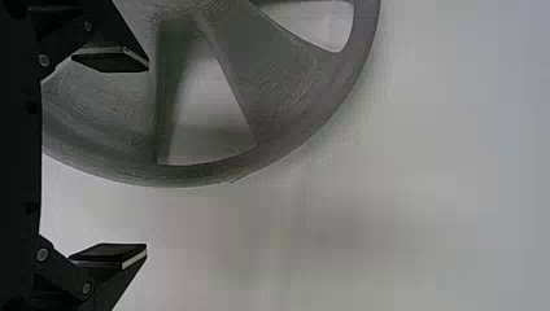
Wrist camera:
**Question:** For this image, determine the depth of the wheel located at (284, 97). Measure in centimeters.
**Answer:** roughly 21.6cm

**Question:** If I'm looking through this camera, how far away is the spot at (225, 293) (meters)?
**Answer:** roughly 0.236m

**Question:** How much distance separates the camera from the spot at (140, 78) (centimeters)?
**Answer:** roughly 20.0cm

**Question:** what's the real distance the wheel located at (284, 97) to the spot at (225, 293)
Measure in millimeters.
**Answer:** roughly 170mm

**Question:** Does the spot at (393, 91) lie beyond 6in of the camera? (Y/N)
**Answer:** Y

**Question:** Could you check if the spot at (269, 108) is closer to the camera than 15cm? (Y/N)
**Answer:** N

